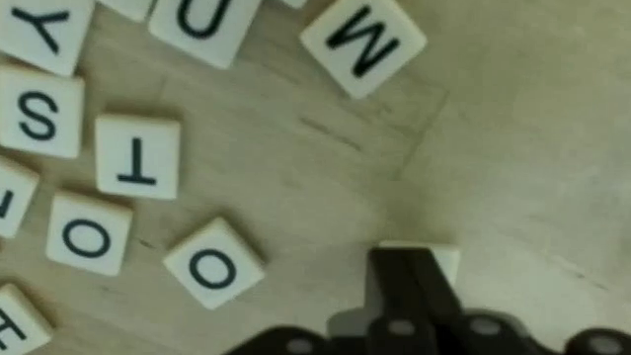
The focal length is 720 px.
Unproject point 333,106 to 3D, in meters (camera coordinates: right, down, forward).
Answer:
(0.004, -0.015, 0.159)

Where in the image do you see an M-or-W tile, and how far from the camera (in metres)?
(363, 38), 0.148 metres

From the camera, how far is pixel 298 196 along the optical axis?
0.17 meters

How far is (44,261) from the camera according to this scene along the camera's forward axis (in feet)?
0.58

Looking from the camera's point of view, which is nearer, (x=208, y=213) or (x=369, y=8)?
(x=369, y=8)

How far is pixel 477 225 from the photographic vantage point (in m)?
0.17

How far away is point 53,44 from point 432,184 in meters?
0.09

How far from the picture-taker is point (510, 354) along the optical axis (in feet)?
0.39

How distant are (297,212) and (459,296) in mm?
46

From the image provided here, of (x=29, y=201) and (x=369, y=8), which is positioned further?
(x=29, y=201)

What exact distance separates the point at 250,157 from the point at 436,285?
50 millimetres

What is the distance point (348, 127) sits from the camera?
0.16 meters

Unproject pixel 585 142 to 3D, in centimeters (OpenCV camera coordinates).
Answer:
(5.8, -0.7, 16.2)

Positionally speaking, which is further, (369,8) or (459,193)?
(459,193)

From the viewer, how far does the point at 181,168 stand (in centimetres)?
16.6

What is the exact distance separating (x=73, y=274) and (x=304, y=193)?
0.06m

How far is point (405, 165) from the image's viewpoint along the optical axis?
0.541 ft

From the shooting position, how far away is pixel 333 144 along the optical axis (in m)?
0.16
